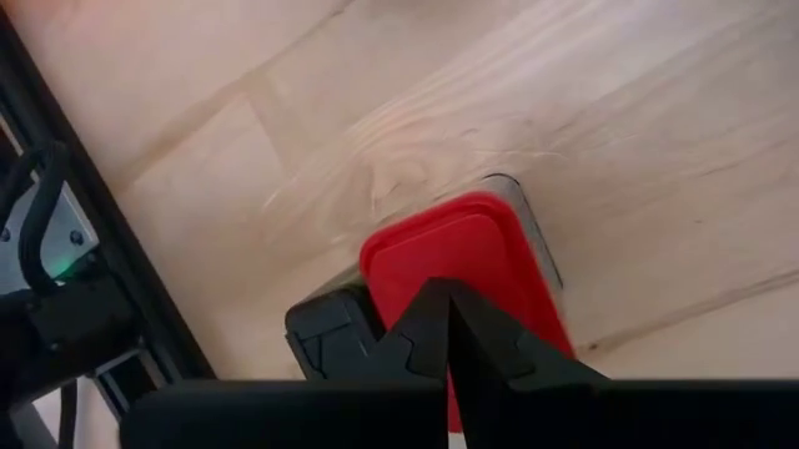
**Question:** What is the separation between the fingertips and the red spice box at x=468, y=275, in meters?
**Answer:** 0.010 m.

